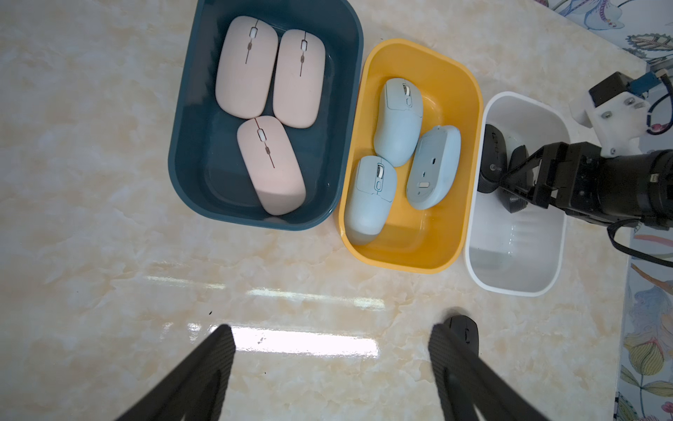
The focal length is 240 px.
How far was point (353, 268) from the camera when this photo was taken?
0.32 meters

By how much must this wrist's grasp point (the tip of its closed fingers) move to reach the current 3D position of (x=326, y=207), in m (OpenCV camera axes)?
(-0.008, -0.049, 0.155)

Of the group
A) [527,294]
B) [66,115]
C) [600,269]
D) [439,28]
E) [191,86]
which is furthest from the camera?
[600,269]

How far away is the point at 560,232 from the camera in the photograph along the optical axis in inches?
12.97

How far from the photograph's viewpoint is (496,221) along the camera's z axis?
14.92 inches

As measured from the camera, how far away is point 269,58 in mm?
273

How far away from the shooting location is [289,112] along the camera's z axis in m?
0.28

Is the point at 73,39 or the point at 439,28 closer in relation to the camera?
the point at 73,39

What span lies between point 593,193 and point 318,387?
0.38 metres

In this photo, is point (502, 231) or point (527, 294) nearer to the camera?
point (527, 294)

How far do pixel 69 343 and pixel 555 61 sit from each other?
30.95 inches

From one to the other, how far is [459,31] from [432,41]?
5.4 cm

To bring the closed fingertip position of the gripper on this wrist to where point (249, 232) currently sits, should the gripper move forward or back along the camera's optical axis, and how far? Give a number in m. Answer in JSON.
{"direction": "forward", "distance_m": 0.193}

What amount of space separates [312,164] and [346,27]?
0.15m

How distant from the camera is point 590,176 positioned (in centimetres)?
24.4

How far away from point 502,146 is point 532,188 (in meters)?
0.10

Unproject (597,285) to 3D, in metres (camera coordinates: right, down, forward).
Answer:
(0.491, 0.139, 0.438)

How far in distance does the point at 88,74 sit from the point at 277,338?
34.6 cm

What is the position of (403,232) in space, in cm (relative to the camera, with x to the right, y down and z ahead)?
(10.0, 3.5, 33.7)

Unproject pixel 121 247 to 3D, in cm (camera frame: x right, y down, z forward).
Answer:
(-23.0, 4.2, 25.5)

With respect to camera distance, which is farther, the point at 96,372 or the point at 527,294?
the point at 527,294

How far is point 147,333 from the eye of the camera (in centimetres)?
26.0

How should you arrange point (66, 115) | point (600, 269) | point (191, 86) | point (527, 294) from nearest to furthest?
point (191, 86), point (66, 115), point (527, 294), point (600, 269)

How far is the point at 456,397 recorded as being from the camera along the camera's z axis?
0.08m

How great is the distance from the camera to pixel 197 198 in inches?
9.22

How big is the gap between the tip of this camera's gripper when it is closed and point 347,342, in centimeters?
25.3

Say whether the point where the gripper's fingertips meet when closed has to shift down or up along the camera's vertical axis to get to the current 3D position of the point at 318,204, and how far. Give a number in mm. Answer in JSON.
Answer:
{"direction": "up", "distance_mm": 52}
